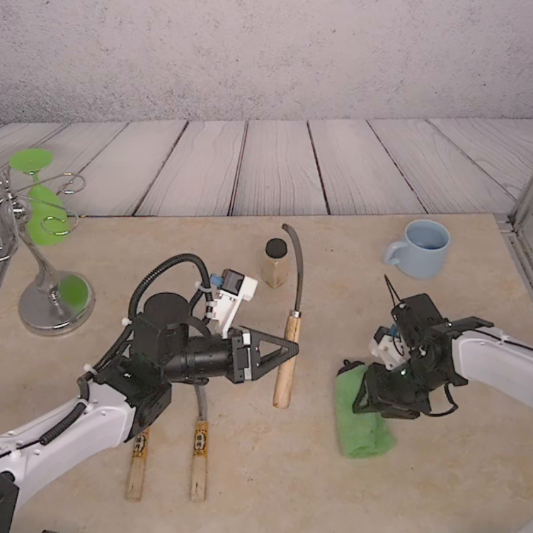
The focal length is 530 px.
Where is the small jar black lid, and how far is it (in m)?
(274, 254), 1.051 m
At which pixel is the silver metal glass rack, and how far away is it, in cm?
(52, 302), 107.0 cm
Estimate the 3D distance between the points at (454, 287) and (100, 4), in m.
0.870
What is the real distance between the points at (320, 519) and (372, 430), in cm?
15.8
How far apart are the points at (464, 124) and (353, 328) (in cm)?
47.5
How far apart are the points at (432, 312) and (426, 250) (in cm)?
34.7
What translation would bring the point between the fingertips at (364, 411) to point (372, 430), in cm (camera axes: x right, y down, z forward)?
0.1, 1.5, -5.4
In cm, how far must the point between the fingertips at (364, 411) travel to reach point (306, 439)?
10.9
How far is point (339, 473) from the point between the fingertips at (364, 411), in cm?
10.9
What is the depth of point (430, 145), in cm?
113.6
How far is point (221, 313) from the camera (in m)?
0.720
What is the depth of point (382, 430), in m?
0.881
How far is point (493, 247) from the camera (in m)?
1.196
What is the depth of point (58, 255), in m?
1.180
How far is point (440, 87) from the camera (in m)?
1.031
